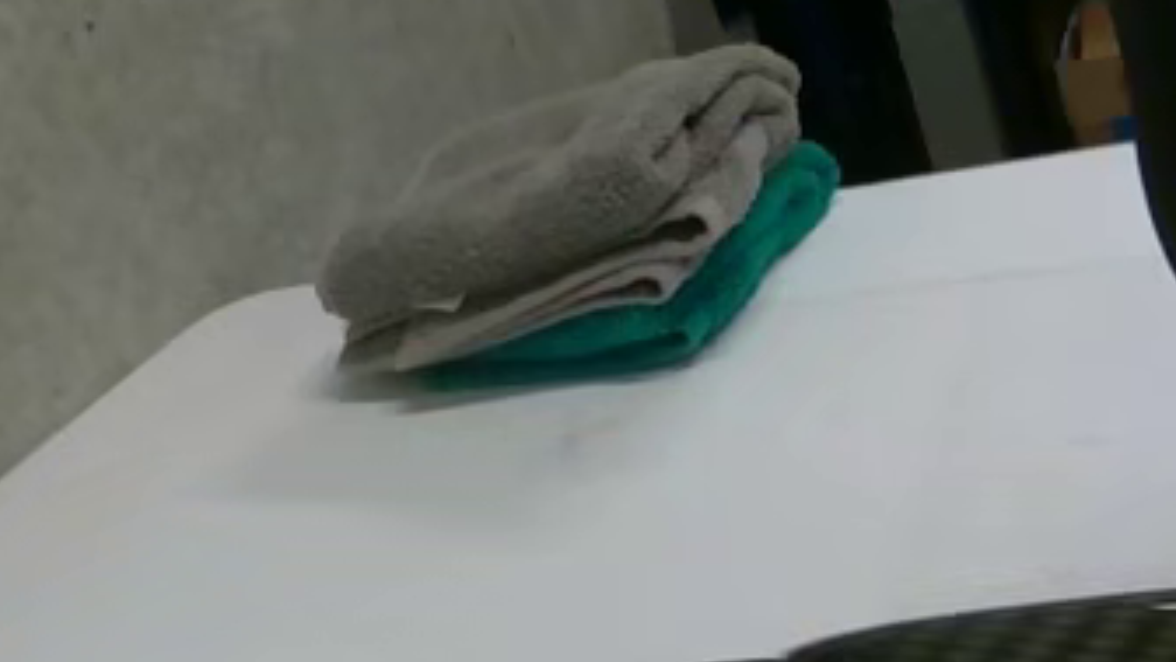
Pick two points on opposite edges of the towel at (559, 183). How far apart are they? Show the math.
Real size ≈ 24.5 cm
Endpoints: (320, 286), (796, 82)
Size in pixels = √((796 - 320)² + (286 - 82)²) = 518 px
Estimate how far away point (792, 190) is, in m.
0.666
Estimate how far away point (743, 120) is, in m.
0.618
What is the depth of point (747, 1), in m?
1.956
